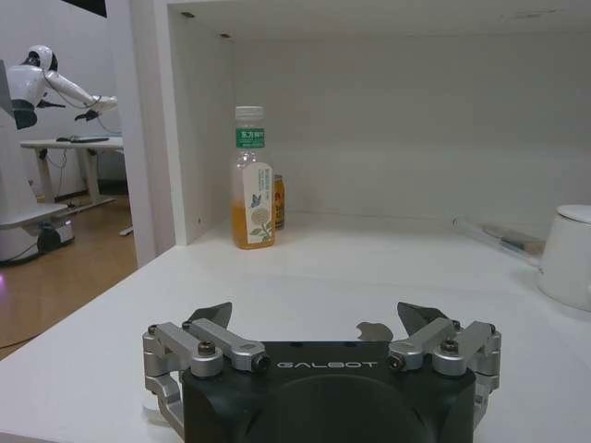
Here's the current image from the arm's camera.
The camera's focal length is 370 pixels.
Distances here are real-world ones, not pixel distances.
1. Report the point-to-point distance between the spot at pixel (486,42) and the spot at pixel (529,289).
42.9 centimetres
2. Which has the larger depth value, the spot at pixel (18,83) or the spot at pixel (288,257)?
the spot at pixel (18,83)
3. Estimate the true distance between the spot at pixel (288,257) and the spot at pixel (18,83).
285.4 centimetres
